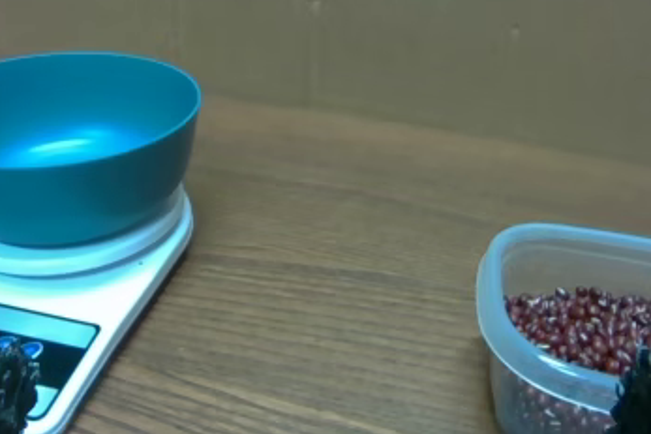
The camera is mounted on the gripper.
**How far away from the fingertips is the white scale at x=55, y=301?**
0.278 m

**Give the along-axis distance from the fingertip plane to the blue bowl at x=45, y=138.**
0.322 m

**What direction, left or right, puts the gripper in line with the blue bowl at x=45, y=138?**
left

